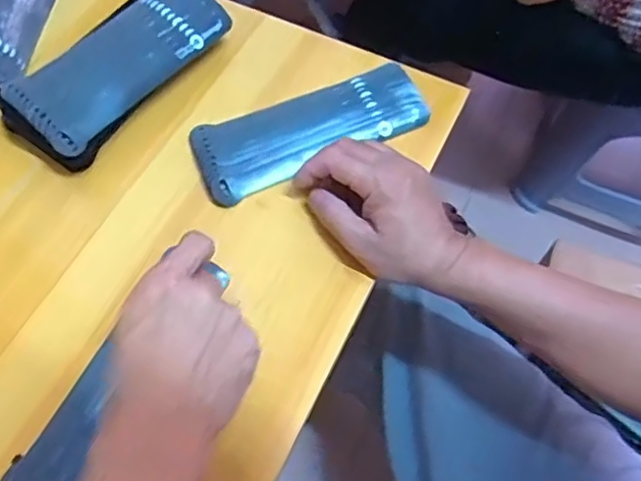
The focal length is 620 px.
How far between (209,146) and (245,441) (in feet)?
0.77

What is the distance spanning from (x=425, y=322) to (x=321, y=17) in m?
0.54

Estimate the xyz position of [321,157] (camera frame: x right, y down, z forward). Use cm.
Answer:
(0.0, -6.2, 45.5)

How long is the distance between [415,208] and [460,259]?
4.8cm

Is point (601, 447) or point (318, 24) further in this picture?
point (318, 24)

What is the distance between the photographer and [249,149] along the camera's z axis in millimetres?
515

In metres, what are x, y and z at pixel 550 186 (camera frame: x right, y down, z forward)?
(0.370, -0.090, 1.008)

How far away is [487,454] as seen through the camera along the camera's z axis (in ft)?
1.79

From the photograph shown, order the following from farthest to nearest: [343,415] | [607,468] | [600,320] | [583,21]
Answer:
[343,415] > [583,21] > [607,468] > [600,320]

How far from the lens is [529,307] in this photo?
0.44 metres

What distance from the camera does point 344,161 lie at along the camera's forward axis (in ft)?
1.47

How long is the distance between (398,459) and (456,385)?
0.277ft

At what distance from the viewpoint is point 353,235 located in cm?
45.8

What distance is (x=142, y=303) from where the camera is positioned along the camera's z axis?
35.1cm

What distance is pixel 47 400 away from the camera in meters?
0.44

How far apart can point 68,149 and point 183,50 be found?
0.436 feet

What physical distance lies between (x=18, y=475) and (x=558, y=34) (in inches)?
27.12

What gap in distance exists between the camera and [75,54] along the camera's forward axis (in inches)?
20.03

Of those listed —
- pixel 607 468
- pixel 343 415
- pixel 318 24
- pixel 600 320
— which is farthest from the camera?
pixel 318 24

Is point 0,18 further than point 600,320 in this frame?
Yes

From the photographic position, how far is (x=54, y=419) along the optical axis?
0.43 m

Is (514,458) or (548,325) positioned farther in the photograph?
(514,458)

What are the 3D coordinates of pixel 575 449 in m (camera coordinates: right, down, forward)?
(0.206, 0.167, 0.524)
